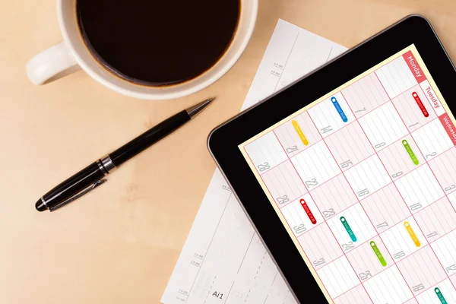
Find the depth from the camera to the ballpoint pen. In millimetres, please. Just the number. 432
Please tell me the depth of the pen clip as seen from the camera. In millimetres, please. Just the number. 440
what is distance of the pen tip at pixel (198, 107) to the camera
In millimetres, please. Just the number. 432
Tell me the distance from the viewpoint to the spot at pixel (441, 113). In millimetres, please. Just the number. 429
